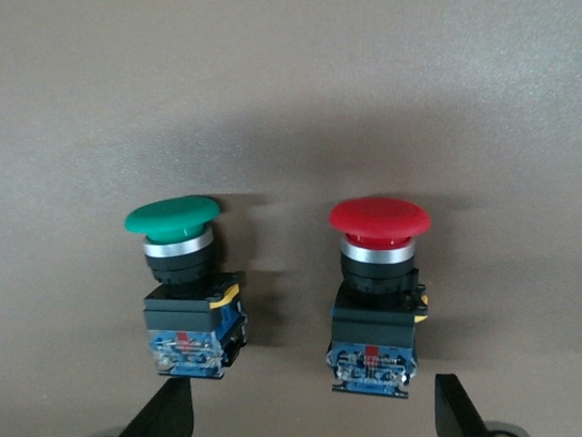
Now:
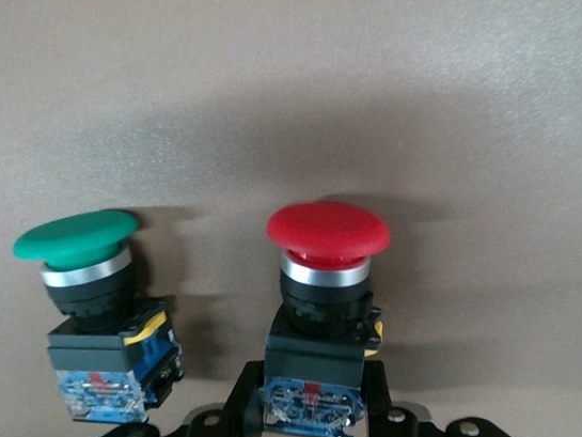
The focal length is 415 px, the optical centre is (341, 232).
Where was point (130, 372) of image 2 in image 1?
[213, 332]
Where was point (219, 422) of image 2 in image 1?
on the gripper
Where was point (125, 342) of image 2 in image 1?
[210, 306]
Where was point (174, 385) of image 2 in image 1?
[241, 349]
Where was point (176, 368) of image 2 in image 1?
[242, 335]
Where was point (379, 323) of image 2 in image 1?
[424, 296]
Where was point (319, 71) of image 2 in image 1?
[381, 82]
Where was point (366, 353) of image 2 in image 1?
[416, 319]
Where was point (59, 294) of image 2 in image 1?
[158, 263]
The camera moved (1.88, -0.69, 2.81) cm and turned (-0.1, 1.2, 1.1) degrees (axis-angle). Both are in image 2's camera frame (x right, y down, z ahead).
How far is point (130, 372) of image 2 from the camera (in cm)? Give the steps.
In image 1: (213, 332)
Lens distortion: small
With the camera's turn undone = (213, 332) rotated by (0.1, -1.2, -1.1) degrees = (205, 334)
Shift in x = 205 - 130 = 75 px
Pixels from centre = 205 - 341 = -136 px
Depth = (focal length * move right - pixels from centre * move ahead) / shift = (415 * 1.88 - (-136) * 2.81) / 75 = (780.2 - (-382.16)) / 75 = 1162.36 / 75 = 15.5 cm
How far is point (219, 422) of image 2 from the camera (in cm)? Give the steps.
In image 1: it moves with the camera, so can't triangulate
Depth ≈ 11.4 cm
